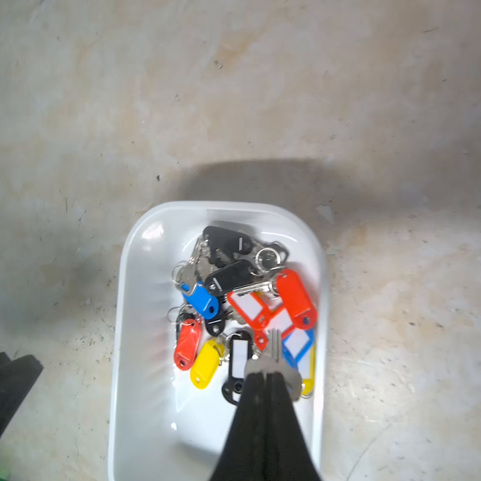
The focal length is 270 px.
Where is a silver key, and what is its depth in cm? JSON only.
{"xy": [270, 363], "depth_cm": 11.6}
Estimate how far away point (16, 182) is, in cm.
34.4
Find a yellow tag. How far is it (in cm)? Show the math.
Pixel: (211, 354)
Edge pixels: (194, 385), (219, 340)
Size in pixels = √((219 − 194)² + (385 − 340)²) = 51 px
Physical size ≈ 5.1 cm
Depth = focal length × physical size ÷ size in pixels = 270 × 5.1 ÷ 51 = 27.0 cm
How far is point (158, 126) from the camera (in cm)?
28.5
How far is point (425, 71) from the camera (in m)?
0.22
